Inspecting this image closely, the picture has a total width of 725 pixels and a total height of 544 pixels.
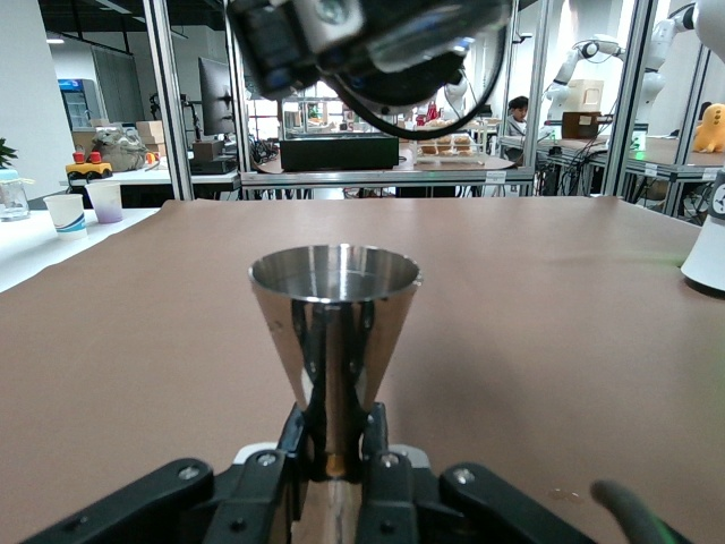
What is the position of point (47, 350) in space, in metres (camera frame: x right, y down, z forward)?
(-0.330, 0.077, 0.450)

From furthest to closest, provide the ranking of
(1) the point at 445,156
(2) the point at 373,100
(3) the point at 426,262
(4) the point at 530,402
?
(1) the point at 445,156, (3) the point at 426,262, (4) the point at 530,402, (2) the point at 373,100

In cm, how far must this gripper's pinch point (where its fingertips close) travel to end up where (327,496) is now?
3.2

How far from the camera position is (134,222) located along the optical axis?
1.030 meters

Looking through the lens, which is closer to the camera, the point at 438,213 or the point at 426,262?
the point at 426,262

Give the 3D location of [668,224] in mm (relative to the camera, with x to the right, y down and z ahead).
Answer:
(619, -106, 889)

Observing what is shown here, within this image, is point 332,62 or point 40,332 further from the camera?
point 40,332

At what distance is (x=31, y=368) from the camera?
418mm

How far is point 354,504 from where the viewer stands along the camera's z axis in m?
0.132

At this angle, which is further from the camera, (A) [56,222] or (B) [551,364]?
(A) [56,222]

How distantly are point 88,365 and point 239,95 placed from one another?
1.505 m

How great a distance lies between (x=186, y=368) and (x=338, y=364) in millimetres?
352

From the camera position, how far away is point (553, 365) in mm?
411

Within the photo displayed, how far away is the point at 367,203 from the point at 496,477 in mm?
1058

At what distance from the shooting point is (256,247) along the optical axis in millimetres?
789

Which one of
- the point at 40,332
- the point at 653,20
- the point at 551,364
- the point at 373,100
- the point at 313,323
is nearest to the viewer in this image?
the point at 313,323

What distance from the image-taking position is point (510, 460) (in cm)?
30.0

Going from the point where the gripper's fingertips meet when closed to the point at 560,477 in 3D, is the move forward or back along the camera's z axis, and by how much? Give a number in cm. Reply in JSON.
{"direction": "forward", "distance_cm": 12.1}

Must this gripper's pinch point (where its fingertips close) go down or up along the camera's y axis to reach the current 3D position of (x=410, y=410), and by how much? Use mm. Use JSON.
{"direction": "down", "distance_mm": 46}

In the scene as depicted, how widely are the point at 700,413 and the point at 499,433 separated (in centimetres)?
16.6

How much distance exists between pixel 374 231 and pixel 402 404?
0.555 m

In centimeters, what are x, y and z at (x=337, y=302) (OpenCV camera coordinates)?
(-0.6, 0.6, 9.9)

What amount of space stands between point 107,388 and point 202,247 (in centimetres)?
43.9

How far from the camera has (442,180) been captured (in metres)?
1.760

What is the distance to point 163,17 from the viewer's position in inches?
40.07

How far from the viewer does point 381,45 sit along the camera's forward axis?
0.220m

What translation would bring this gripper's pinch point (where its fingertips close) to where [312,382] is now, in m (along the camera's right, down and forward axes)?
(-0.004, -0.035, -0.050)
